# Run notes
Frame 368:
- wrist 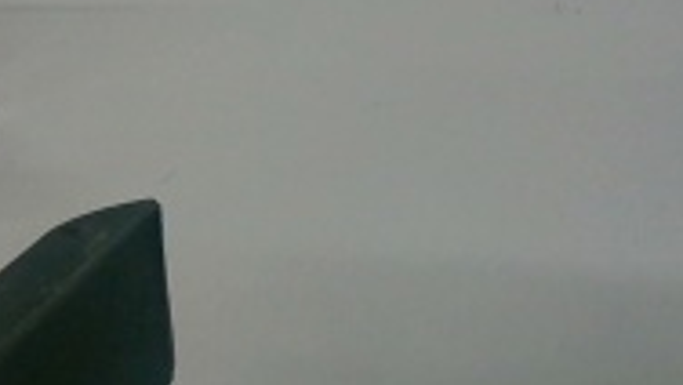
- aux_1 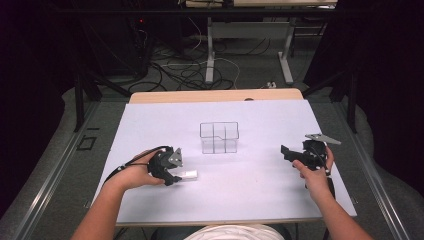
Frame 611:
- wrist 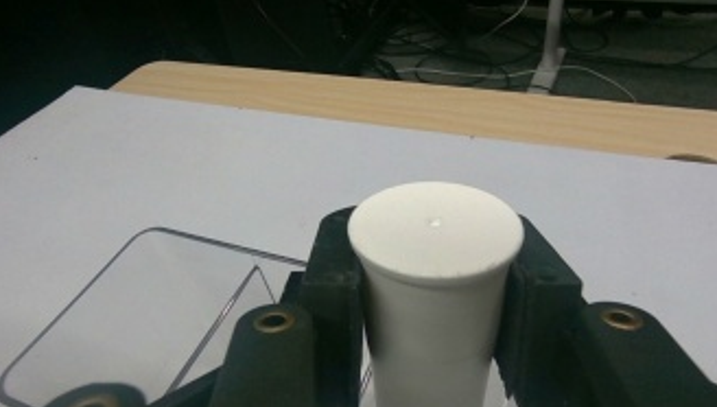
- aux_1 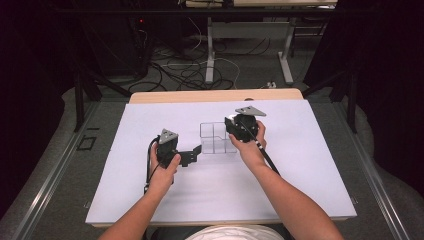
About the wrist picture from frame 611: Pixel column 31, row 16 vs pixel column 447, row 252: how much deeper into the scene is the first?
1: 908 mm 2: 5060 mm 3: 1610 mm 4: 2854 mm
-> 1
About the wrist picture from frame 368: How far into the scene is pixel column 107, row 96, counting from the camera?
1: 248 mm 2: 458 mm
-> 1
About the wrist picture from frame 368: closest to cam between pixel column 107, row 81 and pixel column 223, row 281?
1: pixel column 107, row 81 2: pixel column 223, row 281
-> 2
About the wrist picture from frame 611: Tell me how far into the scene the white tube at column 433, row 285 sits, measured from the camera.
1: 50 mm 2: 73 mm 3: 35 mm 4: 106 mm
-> 2
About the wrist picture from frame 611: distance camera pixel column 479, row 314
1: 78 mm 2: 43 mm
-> 1
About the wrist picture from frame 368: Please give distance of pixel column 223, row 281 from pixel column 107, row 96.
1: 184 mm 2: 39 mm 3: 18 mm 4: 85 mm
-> 4
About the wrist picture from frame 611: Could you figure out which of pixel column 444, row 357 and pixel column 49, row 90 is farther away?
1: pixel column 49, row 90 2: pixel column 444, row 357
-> 1
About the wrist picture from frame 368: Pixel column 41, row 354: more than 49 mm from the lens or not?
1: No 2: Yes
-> 2
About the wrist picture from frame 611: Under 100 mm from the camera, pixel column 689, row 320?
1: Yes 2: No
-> 2
